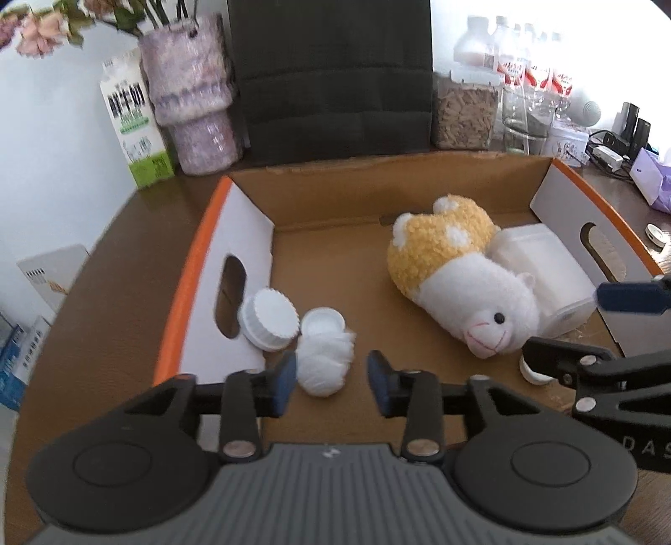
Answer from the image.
[request] What depth does the camera see the point at (x=475, y=240) at? (Unit: centimeters)
[reply] 19.8cm.
[request] From the camera, how far is the point at (x=424, y=167)? (Unit: centimeters)
[reply] 25.9cm.
[request] Based on this photo, what's the distance between the point at (x=132, y=203) and the point at (x=524, y=118)? (Unit: centimeters)
[reply] 62.9cm.
[request] What's the range from the camera to the point at (x=247, y=64)? (Unit: centimeters)
[reply] 32.3cm.
[request] Compute the depth of the point at (x=132, y=203) in camera coordinates. (Unit: centimeters)
[reply] 40.9cm.
[request] Need depth of the point at (x=524, y=118) from the camera. (Unit: centimeters)
[reply] 37.3cm.
